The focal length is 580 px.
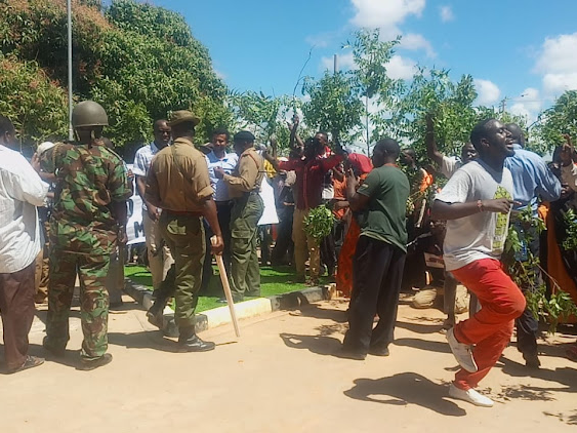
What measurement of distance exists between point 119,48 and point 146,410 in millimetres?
18944

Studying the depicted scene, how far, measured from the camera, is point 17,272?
4623mm

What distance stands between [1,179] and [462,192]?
3.50 metres

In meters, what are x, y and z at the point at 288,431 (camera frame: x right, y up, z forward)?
(0.00, -1.35, 3.63)

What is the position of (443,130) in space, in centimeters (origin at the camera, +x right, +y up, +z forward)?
(159, 88, 593)

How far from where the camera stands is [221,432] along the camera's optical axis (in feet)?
11.8

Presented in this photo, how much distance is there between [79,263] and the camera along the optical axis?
190 inches

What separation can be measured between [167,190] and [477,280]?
9.24 ft

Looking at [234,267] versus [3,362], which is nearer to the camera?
[3,362]

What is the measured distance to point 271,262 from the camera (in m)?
10.8

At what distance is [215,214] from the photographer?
535 cm

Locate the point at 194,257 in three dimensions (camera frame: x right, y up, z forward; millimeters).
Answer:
(-867, -372, 5324)

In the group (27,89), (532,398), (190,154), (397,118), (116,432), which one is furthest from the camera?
(27,89)

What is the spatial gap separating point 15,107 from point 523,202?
1367 cm

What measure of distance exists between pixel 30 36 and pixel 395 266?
18.0m

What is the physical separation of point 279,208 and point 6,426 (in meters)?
7.62

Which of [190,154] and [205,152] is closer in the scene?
[190,154]

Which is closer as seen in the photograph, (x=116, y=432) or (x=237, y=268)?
(x=116, y=432)

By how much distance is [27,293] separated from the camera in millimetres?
4685

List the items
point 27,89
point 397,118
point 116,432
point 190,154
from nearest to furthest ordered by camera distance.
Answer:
point 116,432, point 190,154, point 397,118, point 27,89

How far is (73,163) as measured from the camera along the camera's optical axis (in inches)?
189

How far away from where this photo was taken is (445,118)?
5921mm

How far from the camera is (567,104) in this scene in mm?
5202
